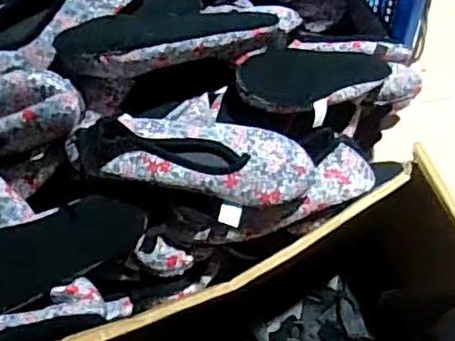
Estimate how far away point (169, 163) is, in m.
0.612
